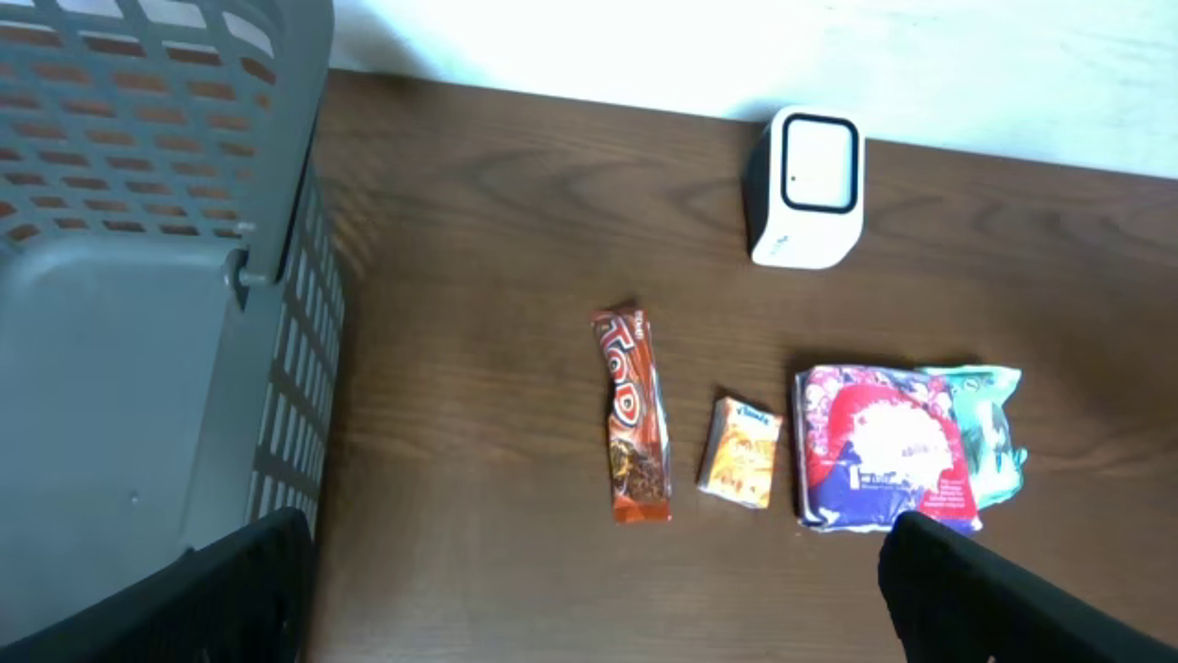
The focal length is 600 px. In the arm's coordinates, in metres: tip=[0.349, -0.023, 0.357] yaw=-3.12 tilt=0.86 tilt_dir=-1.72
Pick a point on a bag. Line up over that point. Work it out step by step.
Bag: pixel (882, 448)
Where the gripper would land: (493, 569)
Gap right in the image ≈ 0.280 m
Gap up in the image ≈ 0.086 m
Image right, in the arm's axes = (cos(yaw), sin(yaw)) = (cos(-3.12), sin(-3.12)) = (-1.000, -0.022)
Image up, in the arm's axes = (-sin(yaw), cos(yaw)) = (0.022, -1.000)
Move = gap right × image right + gap up × image up = 0.280 × (-1.000, -0.022) + 0.086 × (0.022, -1.000) = (-0.278, -0.092) m
Goal = tip + move = (0.349, -0.023) + (-0.278, -0.092) = (0.071, -0.115) m
Distance to move = √((-0.278)² + (-0.092)²) = 0.293 m
Lined up before moving (within 0.02 m)? 0.293 ≥ 0.02, so no
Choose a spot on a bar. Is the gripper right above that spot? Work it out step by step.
Bar: pixel (630, 439)
Where the gripper would land: (493, 569)
Gap right in the image ≈ 0.096 m
Gap up in the image ≈ 0.093 m
Image right, in the arm's axes = (cos(yaw), sin(yaw)) = (cos(-3.12), sin(-3.12)) = (-1.000, -0.022)
Image up, in the arm's axes = (-sin(yaw), cos(yaw)) = (0.022, -1.000)
Move = gap right × image right + gap up × image up = 0.096 × (-1.000, -0.022) + 0.093 × (0.022, -1.000) = (-0.094, -0.095) m
Goal = tip + move = (0.349, -0.023) + (-0.094, -0.095) = (0.255, -0.118) m
Distance to move = √((-0.094)² + (-0.095)²) = 0.134 m
Lined up (within 0.02 m)? 0.134 ≥ 0.02, so no
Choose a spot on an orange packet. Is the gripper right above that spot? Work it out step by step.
Orange packet: pixel (740, 452)
Where the gripper would land: (493, 569)
Gap right in the image ≈ 0.179 m
Gap up in the image ≈ 0.084 m
Image right, in the arm's axes = (cos(yaw), sin(yaw)) = (cos(-3.12), sin(-3.12)) = (-1.000, -0.022)
Image up, in the arm's axes = (-sin(yaw), cos(yaw)) = (0.022, -1.000)
Move = gap right × image right + gap up × image up = 0.179 × (-1.000, -0.022) + 0.084 × (0.022, -1.000) = (-0.177, -0.088) m
Goal = tip + move = (0.349, -0.023) + (-0.177, -0.088) = (0.172, -0.111) m
Distance to move = √((-0.177)² + (-0.088)²) = 0.198 m
Lined up (within 0.02 m)? 0.198 ≥ 0.02, so no
